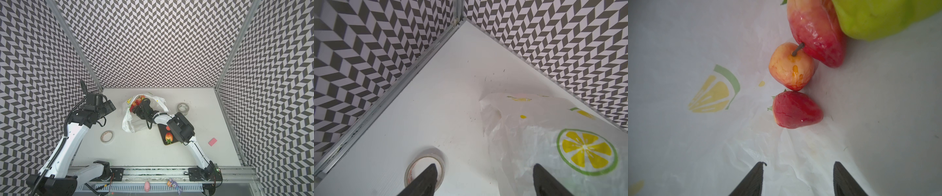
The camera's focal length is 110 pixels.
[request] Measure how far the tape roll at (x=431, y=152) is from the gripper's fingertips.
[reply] roughly 269 mm
